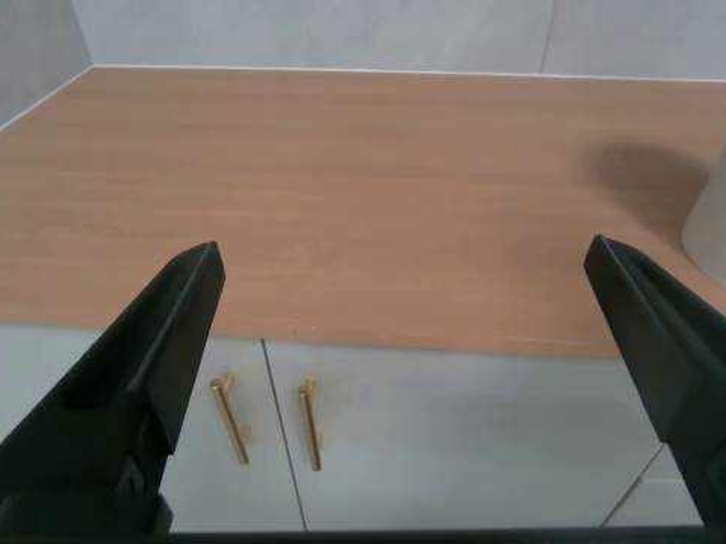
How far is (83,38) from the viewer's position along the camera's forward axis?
850 millimetres

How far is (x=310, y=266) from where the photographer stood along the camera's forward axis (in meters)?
0.445

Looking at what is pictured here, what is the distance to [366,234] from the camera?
0.483 m

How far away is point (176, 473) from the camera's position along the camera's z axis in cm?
61.6

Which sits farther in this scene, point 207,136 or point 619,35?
point 619,35

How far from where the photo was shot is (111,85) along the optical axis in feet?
2.648

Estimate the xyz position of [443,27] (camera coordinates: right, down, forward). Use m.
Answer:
(0.133, -0.402, 0.807)

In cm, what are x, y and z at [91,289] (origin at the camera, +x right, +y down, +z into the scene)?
(-23.4, 1.5, 42.4)

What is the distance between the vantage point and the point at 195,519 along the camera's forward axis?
74.2 centimetres

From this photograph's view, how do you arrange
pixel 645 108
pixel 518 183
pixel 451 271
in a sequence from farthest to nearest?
pixel 645 108
pixel 518 183
pixel 451 271

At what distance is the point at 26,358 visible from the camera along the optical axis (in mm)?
443

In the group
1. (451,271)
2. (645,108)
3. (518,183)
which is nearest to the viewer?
(451,271)

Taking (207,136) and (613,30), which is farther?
(613,30)

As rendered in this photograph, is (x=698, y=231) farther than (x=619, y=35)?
No

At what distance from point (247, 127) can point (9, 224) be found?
12.10 inches

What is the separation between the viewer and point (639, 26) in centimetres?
78.6

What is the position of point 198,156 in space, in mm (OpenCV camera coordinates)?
(-203, -143, 610)

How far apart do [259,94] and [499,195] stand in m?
0.436

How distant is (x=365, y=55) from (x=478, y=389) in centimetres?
63.4

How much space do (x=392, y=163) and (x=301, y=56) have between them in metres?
0.377

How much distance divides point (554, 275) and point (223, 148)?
0.430 metres

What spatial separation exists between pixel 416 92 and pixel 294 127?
22.8 centimetres

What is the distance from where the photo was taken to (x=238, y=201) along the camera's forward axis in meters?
0.530
